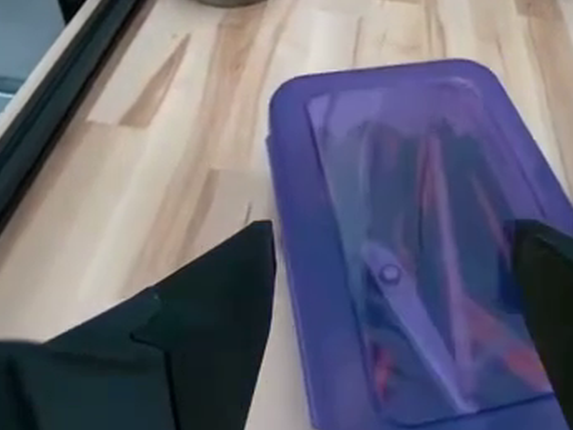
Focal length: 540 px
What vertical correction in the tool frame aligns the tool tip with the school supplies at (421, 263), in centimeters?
7.0 centimeters down
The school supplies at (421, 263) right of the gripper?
yes
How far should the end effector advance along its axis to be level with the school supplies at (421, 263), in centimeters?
10.7 centimeters
